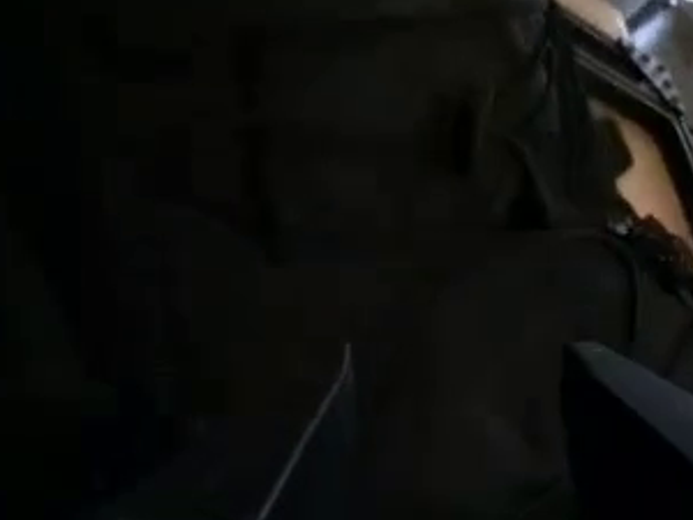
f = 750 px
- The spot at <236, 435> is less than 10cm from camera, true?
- Yep.
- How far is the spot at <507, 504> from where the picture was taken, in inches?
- 7.8in.
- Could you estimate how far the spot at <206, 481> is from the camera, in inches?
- 2.6in.
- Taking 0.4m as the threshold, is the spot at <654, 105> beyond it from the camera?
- Yep.
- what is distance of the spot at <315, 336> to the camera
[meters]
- 0.196m.
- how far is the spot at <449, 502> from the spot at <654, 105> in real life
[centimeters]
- 50.4cm.
